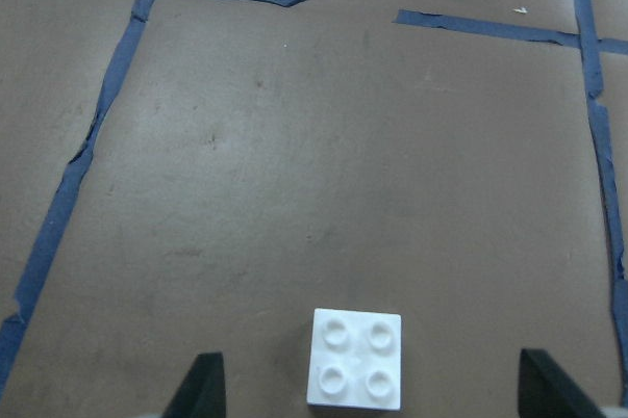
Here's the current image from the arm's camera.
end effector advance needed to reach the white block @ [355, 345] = 9 millimetres
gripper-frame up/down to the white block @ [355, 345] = up 2 millimetres
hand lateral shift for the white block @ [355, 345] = left 4 millimetres
